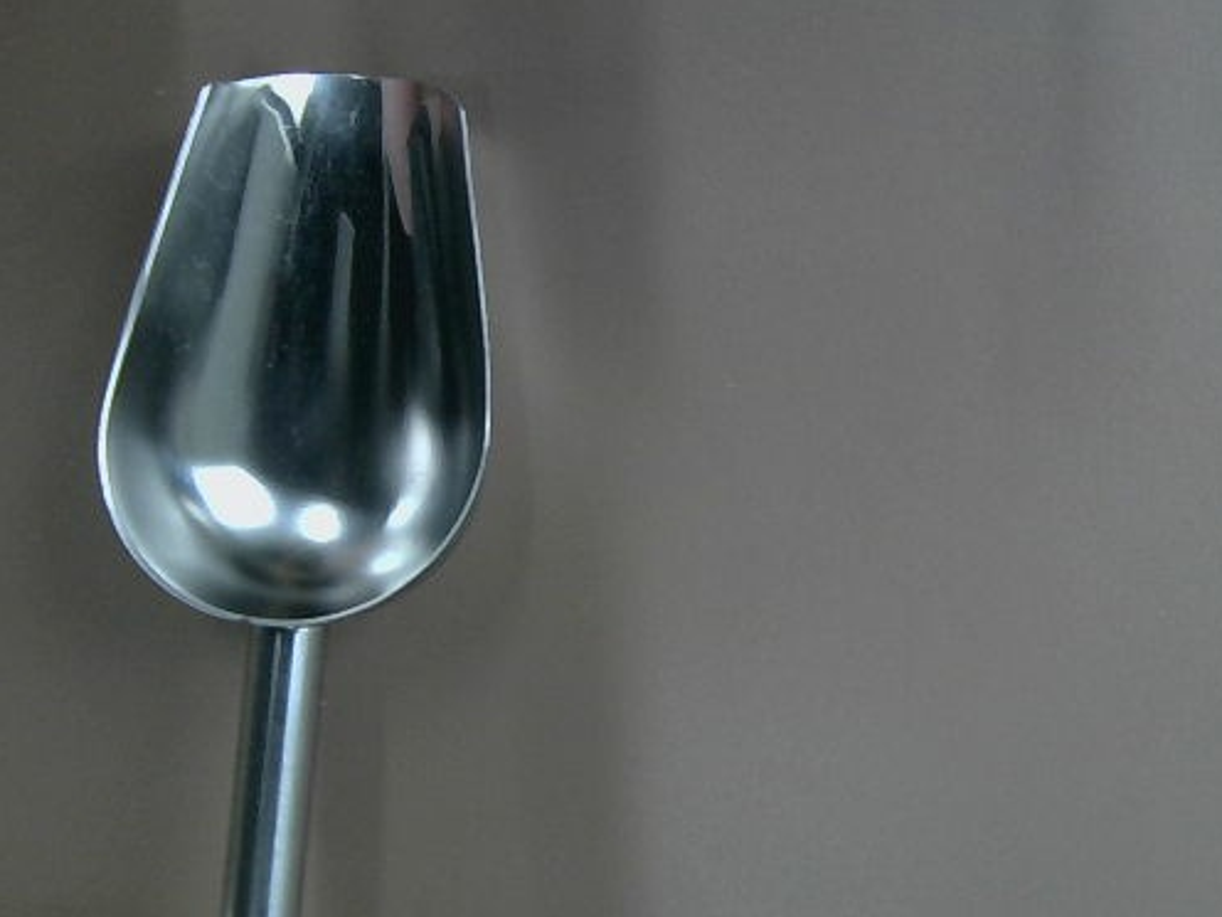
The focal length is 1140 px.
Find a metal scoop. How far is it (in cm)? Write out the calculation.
Location: (294, 417)
Endpoints: (102, 485), (423, 571)
Apparent size = sqrt((423 - 102)**2 + (571 - 485)**2) = 332 px
True size ~ 8.2 cm
Distance from the camera = focal length * true size / apparent size = 1140 * 8.2 / 332 = 28.2 cm
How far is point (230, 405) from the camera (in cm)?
29.6
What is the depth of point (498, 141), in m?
0.317
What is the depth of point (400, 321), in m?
0.301
